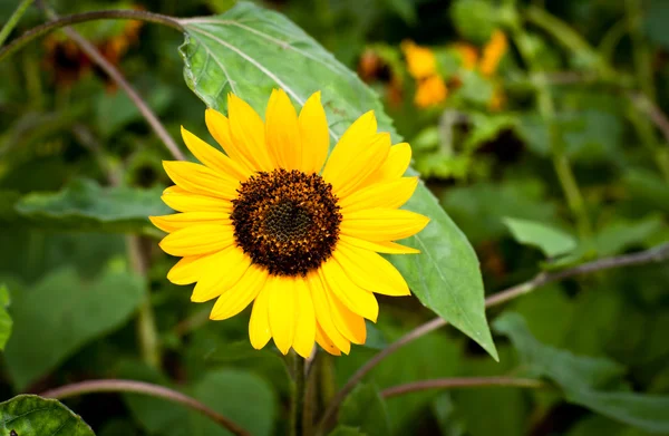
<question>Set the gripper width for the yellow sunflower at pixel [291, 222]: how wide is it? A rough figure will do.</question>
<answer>It's about 102 mm across.</answer>
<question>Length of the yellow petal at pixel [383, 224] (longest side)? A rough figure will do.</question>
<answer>32 mm.</answer>
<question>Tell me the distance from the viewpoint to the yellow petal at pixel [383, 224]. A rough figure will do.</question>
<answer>399 mm or so.</answer>
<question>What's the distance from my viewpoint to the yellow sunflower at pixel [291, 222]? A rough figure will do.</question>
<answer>It's 432 mm away.</answer>
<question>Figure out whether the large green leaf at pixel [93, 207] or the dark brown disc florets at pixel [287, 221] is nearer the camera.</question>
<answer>The dark brown disc florets is nearer.</answer>
